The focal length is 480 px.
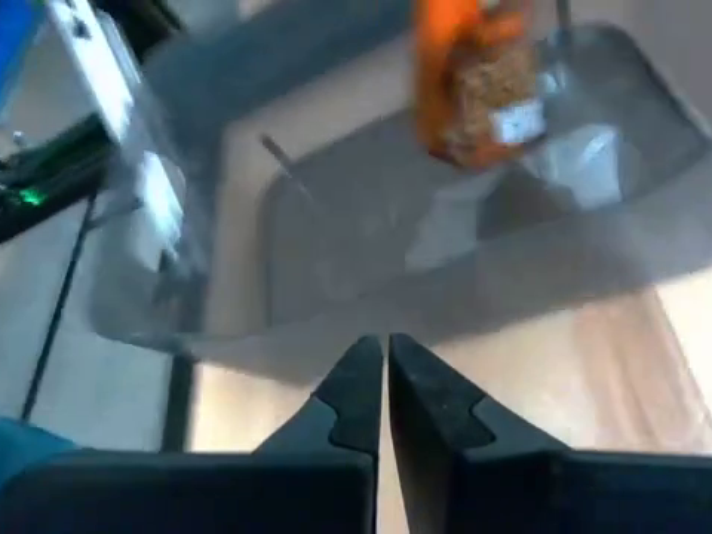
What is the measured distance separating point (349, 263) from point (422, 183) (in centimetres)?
4.8

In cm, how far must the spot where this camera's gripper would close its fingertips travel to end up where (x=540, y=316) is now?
7.4

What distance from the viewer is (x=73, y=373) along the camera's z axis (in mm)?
1552

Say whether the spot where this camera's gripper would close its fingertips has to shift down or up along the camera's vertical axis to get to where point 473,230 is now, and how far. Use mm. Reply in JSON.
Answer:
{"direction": "up", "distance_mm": 33}

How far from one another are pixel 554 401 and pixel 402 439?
3.09 inches

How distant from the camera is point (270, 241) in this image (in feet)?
0.809

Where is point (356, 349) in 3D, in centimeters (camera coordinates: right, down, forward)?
(0.0, 1.6, 9.5)

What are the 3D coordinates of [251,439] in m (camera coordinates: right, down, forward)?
(-0.042, 0.069, 0.189)

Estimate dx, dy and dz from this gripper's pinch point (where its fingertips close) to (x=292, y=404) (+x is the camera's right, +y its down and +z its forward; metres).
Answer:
(-0.031, 0.035, 0.079)

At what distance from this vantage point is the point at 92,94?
24.0cm

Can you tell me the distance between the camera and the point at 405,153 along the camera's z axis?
0.228 meters

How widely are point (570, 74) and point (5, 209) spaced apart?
1.350 ft

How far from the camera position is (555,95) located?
0.674 feet

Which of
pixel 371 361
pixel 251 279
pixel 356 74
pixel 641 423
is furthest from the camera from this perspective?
pixel 356 74

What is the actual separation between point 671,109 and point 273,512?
203 mm

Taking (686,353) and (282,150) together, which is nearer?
(686,353)

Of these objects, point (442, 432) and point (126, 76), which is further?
point (126, 76)

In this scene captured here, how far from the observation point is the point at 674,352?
0.450ft

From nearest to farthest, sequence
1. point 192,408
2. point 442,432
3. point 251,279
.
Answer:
point 442,432
point 192,408
point 251,279

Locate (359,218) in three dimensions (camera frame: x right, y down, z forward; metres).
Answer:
(0.001, -0.022, 0.224)

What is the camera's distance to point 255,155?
0.276m

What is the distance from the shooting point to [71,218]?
2.122 m

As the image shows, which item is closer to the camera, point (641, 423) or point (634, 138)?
point (641, 423)

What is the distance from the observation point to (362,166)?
0.780ft

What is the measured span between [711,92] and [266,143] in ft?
0.677

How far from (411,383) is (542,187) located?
13.4 centimetres

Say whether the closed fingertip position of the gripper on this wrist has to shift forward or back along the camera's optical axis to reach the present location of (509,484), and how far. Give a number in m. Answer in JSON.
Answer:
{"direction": "back", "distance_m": 0.063}
